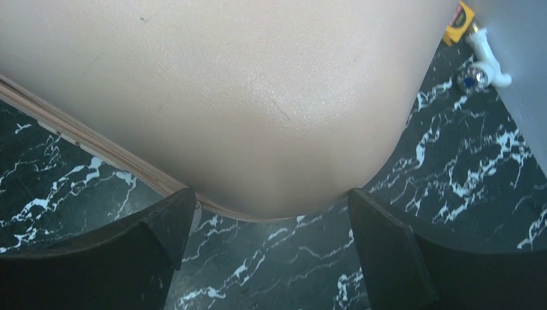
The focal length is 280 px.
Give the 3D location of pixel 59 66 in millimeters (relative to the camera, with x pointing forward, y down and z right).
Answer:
(127, -42, -99)

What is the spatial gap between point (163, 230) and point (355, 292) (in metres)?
0.32

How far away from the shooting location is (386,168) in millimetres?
378

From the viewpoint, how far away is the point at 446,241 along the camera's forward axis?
7.4 cm

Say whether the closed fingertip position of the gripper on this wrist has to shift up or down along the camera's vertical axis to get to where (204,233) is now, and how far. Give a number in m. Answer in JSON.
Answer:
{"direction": "down", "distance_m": 0.068}

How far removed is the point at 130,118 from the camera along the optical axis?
133 mm

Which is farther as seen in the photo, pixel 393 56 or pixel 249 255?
pixel 249 255

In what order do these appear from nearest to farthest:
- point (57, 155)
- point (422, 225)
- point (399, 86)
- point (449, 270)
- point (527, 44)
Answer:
point (449, 270)
point (422, 225)
point (399, 86)
point (57, 155)
point (527, 44)

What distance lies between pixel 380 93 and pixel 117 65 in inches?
4.77

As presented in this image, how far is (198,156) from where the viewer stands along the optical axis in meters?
0.14

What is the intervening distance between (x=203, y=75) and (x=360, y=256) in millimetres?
106

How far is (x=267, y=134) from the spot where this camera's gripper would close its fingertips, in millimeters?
36

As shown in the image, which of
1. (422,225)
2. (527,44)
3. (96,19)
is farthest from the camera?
(527,44)

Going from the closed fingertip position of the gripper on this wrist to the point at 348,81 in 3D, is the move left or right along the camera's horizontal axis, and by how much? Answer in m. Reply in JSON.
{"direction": "right", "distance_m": 0.036}

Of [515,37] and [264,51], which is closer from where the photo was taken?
[264,51]

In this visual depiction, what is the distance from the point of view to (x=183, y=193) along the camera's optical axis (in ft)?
0.44

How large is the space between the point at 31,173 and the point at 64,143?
0.04m

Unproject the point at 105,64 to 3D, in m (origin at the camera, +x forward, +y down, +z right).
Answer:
(0.123, -0.041, -0.075)

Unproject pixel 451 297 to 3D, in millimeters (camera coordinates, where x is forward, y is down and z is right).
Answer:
(63, 32, 41)

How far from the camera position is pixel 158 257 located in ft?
0.34

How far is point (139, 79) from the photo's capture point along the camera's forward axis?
0.12 m

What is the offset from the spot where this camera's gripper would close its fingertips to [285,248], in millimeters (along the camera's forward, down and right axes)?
(192, 92, 16)

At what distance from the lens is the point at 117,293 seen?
0.249ft

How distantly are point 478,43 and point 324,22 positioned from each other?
41.2 centimetres

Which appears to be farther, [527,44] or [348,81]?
[527,44]

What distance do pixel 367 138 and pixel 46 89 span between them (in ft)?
0.52

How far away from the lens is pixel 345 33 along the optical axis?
0.405 ft
